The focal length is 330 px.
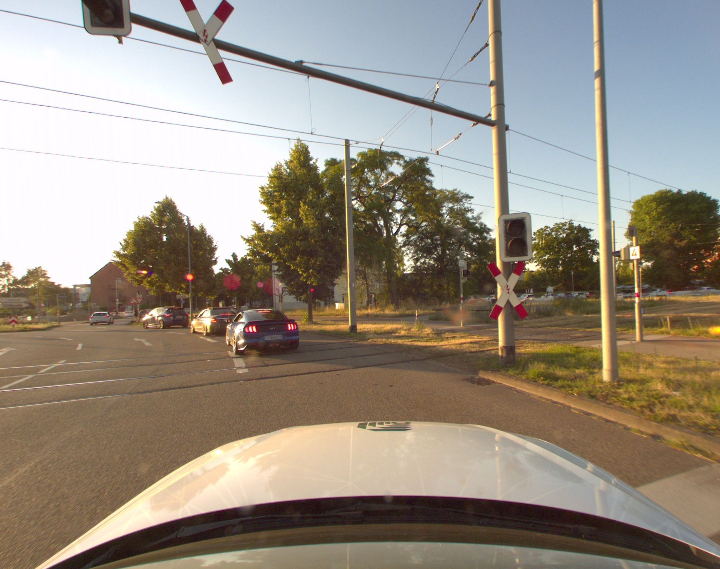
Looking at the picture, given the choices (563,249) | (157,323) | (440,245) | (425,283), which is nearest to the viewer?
(157,323)

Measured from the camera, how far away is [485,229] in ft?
108

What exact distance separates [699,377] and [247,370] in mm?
8348

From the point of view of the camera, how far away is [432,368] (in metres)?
6.95

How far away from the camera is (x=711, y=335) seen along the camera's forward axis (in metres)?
9.39

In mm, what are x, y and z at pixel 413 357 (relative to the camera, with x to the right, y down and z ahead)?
(1407, 1883, 8328)

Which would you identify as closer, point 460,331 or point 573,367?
point 573,367

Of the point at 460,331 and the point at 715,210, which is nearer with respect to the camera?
the point at 460,331

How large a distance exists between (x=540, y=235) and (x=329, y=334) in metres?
66.4

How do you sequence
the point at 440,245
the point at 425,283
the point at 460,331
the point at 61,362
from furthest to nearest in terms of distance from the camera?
the point at 425,283 > the point at 440,245 > the point at 460,331 > the point at 61,362

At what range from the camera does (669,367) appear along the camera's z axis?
18.0 feet

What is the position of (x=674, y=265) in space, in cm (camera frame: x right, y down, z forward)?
(6629, -395, 6458)

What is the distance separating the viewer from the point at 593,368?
229 inches

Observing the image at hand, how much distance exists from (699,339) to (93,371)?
16287 millimetres

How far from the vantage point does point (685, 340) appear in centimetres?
876

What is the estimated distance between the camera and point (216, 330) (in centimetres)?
1616

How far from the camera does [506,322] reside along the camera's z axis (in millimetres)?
16829

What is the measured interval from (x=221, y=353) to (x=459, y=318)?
45.7ft

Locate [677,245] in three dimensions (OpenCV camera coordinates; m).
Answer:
(67.24, -8.05, 65.01)

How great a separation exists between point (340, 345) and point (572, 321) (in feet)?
43.6

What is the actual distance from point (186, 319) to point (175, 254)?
379 inches

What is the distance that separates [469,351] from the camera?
8.91 m

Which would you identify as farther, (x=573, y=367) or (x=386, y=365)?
(x=386, y=365)
